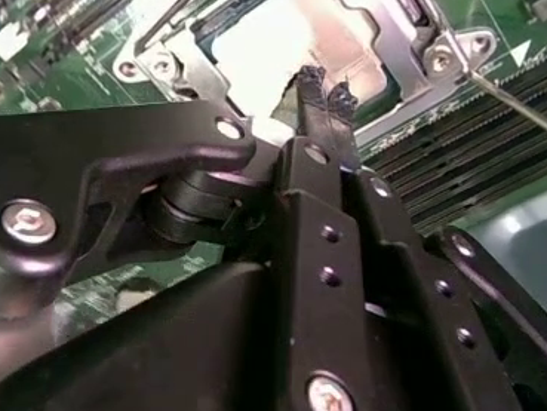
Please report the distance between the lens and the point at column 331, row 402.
0.064 m.
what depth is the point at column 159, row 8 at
0.169 m.
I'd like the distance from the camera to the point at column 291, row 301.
0.075 m.
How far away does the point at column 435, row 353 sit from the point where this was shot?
0.082 m.
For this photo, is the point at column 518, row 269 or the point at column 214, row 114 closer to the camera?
The point at column 214, row 114.
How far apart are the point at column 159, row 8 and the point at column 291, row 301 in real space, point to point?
0.123 m.
